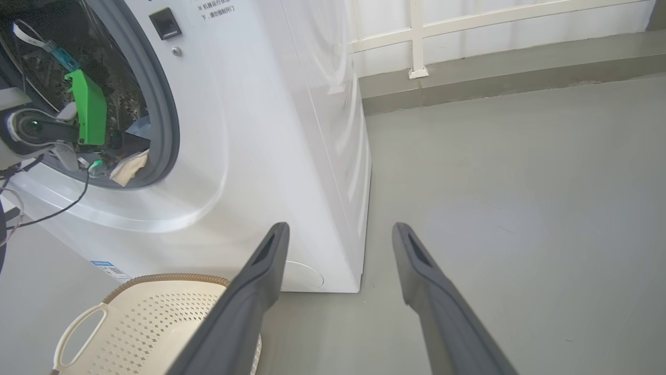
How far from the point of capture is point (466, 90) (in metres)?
0.81

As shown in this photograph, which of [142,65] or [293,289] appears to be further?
[293,289]

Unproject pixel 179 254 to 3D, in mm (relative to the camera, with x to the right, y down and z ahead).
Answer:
(-255, 111, 426)

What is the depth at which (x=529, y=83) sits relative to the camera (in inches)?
30.19

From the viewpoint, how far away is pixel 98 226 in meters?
0.40

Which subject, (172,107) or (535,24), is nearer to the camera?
(172,107)

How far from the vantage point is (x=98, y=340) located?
1.281 feet

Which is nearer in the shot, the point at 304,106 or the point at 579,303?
the point at 304,106

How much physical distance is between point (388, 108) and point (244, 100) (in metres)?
0.73

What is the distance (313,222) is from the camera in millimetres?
318

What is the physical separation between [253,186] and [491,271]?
39.5 centimetres

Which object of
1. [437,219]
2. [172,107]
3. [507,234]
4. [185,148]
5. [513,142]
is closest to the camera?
[172,107]

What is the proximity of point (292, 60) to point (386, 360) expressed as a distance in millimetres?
398

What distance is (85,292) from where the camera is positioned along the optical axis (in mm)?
615

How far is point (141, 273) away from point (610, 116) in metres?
1.12

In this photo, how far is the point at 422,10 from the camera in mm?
776

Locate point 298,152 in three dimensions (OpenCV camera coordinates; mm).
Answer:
(-33, -33, 249)

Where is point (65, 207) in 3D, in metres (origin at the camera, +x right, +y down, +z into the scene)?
(-0.421, 0.032, 0.389)

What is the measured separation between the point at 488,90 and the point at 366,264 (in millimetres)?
683

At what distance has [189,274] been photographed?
42.4 cm

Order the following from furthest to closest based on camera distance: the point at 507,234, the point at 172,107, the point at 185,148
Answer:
the point at 507,234, the point at 185,148, the point at 172,107

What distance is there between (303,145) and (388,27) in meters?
0.78

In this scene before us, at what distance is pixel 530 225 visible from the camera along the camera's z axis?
460mm
